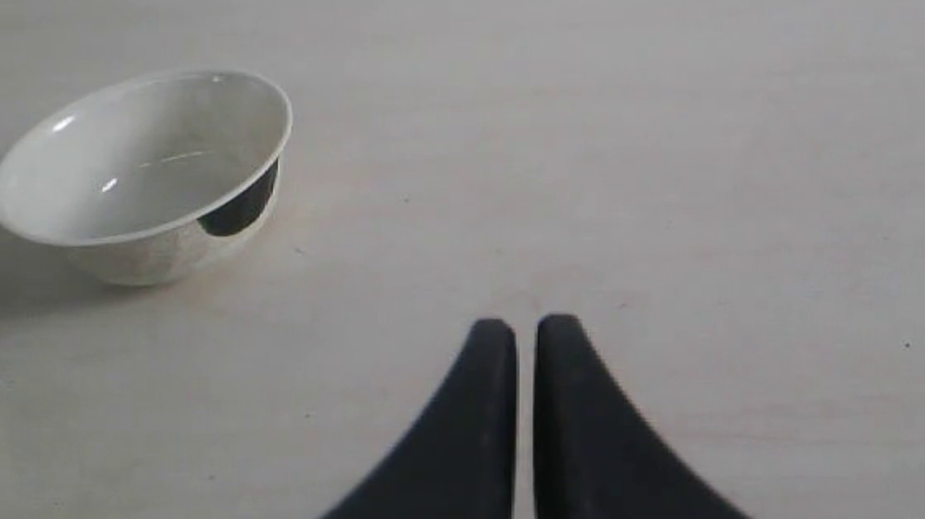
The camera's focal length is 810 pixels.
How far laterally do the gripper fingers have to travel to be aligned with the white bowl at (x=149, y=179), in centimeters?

From here, 18.5 centimeters to the left.

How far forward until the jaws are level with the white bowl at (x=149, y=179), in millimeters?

283 millimeters along the approach axis.

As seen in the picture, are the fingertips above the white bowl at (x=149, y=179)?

No.

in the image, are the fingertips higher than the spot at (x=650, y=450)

Yes.

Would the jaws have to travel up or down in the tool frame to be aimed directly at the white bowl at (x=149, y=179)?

The gripper should go down.

